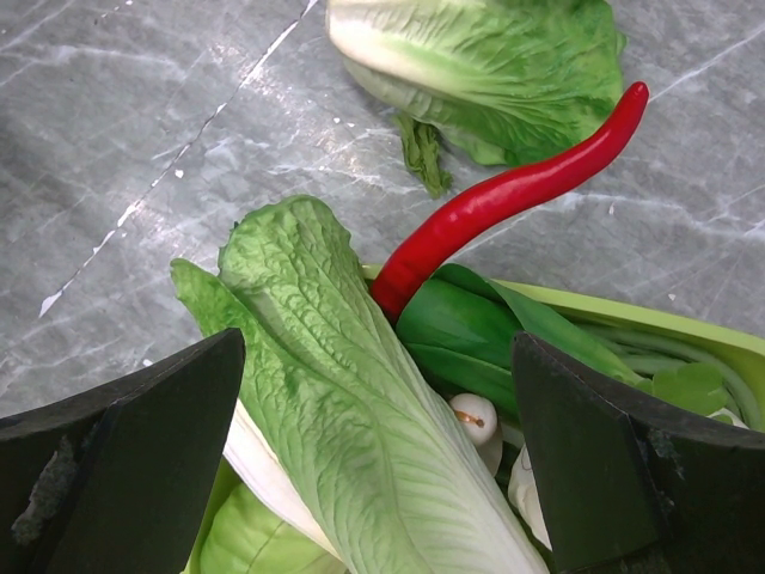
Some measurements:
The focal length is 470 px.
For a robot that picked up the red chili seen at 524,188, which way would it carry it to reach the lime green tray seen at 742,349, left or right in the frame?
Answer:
right
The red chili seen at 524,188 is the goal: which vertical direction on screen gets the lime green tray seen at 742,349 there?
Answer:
up
